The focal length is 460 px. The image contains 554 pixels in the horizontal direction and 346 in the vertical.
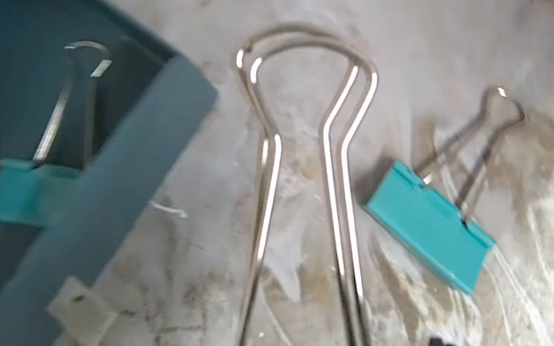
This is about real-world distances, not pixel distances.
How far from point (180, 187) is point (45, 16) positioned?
0.097 metres

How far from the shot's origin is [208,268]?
20.3 cm

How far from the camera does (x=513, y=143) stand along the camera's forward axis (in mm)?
192

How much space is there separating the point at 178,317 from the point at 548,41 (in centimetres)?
19.3

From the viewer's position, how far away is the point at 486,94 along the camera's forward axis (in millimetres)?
194

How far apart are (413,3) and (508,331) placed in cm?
13.5

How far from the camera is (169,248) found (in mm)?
205

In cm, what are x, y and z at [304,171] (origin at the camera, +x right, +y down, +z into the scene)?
(1.2, -0.1, 20.0)

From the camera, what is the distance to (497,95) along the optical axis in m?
0.193

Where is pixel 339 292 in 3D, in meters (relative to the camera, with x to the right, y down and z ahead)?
(0.026, 0.045, 0.198)

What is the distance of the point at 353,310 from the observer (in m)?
0.197

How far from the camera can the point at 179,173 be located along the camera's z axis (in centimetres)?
20.5

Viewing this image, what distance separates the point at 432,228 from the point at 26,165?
6.76 inches

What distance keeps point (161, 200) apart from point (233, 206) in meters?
0.031

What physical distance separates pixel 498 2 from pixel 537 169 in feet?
0.230

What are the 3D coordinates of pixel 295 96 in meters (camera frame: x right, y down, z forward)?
(0.008, -0.032, 0.201)

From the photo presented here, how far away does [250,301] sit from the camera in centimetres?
19.8

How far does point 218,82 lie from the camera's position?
0.204 metres
